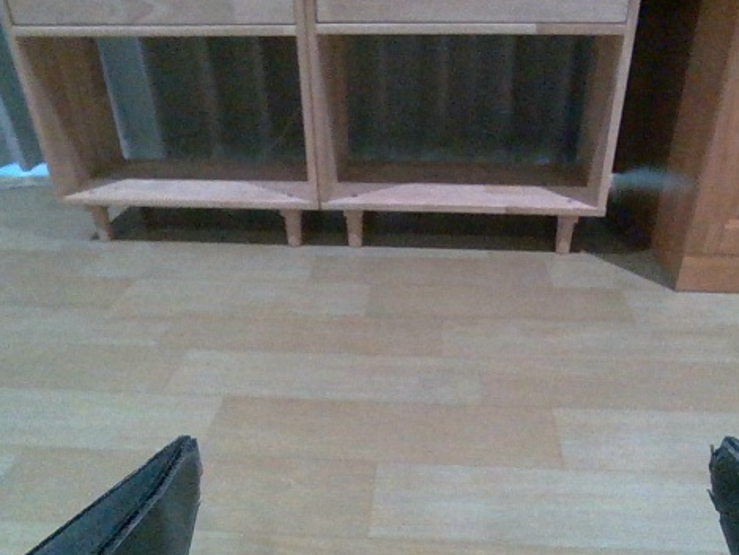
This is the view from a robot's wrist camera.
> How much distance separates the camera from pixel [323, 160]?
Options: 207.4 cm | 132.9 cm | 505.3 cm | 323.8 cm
132.9 cm
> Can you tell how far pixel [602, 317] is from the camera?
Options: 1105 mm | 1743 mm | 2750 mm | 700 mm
1105 mm
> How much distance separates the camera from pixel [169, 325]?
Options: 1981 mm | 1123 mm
1123 mm
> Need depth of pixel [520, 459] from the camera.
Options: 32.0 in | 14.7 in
32.0 in
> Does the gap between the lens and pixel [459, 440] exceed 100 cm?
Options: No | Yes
No
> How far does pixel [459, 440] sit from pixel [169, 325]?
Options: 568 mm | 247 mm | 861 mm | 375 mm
568 mm
